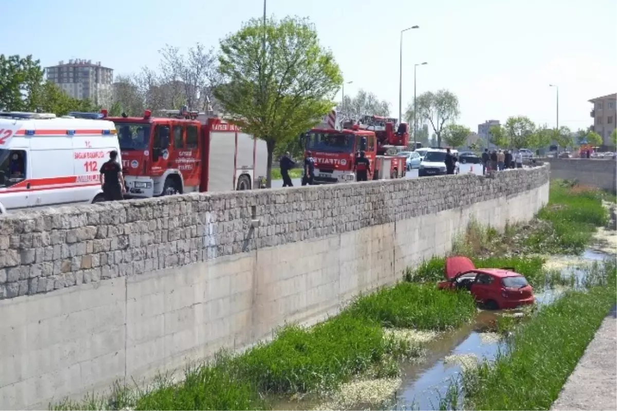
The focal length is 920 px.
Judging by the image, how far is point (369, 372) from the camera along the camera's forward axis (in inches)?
643

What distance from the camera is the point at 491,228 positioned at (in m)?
37.3

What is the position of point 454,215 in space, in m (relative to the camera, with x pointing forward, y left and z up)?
(31.83, -5.06, -0.34)

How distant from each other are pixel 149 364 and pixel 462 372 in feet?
19.1

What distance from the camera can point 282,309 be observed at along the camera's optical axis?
18141 mm

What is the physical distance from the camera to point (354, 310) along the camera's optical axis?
20609 millimetres

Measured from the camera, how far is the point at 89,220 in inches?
490

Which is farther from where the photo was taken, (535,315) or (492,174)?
(492,174)

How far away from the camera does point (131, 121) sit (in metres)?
23.8

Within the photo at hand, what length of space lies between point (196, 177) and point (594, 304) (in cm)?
1141

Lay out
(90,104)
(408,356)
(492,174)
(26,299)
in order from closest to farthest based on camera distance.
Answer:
(26,299)
(408,356)
(492,174)
(90,104)

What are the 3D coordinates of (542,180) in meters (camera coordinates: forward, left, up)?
(53.06, -13.49, 1.42)

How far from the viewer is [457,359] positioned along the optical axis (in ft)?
59.2

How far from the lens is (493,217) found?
1497 inches

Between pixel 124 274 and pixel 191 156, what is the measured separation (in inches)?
489

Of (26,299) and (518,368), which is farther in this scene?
(518,368)

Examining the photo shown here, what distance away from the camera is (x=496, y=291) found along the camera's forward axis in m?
22.8

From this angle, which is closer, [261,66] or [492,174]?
[261,66]

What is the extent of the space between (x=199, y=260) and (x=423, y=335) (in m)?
6.47

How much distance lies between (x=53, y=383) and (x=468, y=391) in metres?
6.54

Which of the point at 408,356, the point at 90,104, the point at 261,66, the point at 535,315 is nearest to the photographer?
the point at 408,356

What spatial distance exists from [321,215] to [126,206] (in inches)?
296

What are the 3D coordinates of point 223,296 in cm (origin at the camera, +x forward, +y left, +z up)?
(1596, 147, -157)
